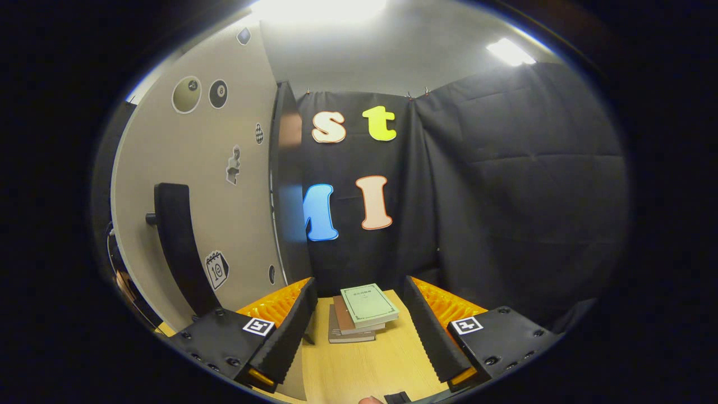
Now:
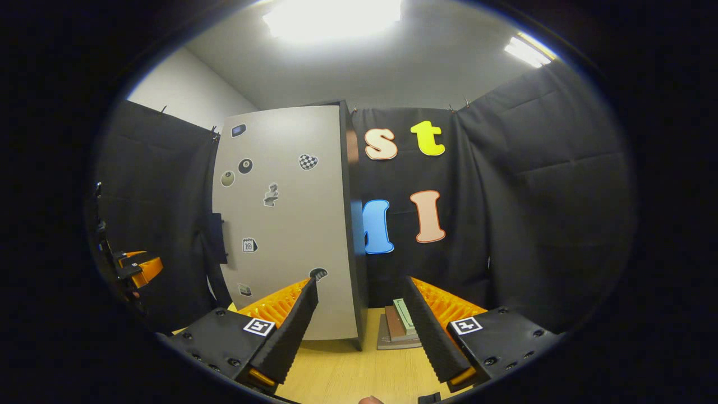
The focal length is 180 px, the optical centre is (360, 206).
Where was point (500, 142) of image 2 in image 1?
[456, 130]
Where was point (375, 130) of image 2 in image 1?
[325, 113]
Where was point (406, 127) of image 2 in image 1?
[358, 111]
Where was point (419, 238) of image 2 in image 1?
[365, 224]
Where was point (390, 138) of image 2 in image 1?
[340, 121]
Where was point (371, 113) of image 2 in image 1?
[324, 95]
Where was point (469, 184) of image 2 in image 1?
[419, 171]
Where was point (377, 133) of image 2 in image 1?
[327, 116]
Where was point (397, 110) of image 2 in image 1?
[352, 94]
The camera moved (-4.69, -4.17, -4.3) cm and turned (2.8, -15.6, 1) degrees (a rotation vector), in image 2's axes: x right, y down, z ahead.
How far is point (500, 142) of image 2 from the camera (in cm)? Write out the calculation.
In image 1: (456, 130)
Lens distortion: too large to triangulate
Depth ≈ 62.8 cm
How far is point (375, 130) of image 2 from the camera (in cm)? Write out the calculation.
In image 1: (325, 113)
Lens distortion: too large to triangulate
Depth ≈ 93.6 cm
